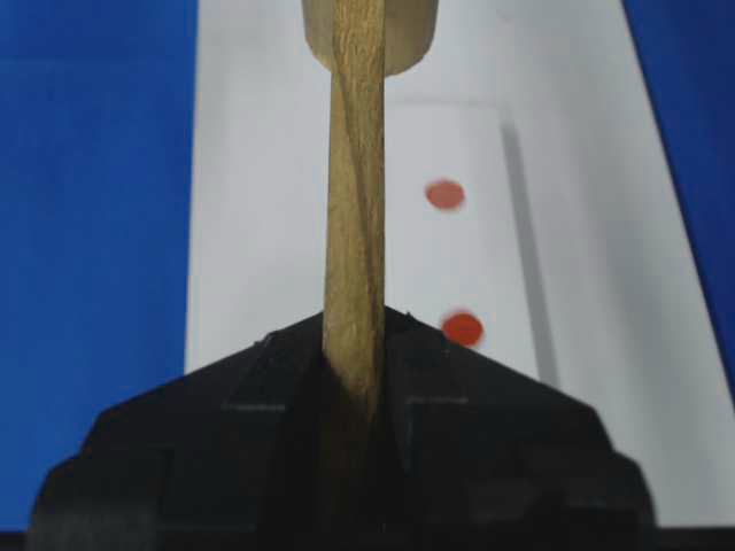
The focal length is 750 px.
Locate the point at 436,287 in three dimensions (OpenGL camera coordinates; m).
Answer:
(0.030, -0.001, -0.305)

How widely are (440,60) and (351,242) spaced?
282 millimetres

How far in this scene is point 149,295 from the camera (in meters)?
0.321

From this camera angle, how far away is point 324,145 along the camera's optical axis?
1.155ft

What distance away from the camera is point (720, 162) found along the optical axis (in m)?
0.360

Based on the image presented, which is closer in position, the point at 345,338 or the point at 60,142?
the point at 345,338

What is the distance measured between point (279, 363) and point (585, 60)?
334 millimetres

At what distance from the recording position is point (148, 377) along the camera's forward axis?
30.6cm

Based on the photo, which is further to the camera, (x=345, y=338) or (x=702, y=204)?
(x=702, y=204)

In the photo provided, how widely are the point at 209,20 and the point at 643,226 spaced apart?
0.778 feet

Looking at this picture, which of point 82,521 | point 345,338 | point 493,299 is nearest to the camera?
point 82,521

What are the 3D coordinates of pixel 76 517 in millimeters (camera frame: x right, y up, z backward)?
(-25, -20, -65)

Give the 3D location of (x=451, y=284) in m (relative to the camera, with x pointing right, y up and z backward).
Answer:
(0.037, 0.001, -0.306)

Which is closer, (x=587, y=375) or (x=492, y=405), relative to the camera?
(x=492, y=405)

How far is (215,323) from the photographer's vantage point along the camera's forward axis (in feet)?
1.024

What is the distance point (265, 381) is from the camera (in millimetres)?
93

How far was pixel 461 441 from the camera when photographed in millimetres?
77

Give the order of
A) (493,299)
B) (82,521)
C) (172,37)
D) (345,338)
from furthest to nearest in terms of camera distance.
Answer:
(172,37) > (493,299) > (345,338) > (82,521)

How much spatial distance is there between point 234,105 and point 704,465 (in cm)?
26.1

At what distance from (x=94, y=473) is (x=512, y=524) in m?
0.039

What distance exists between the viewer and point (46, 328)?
31.3cm

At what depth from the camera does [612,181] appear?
351 millimetres
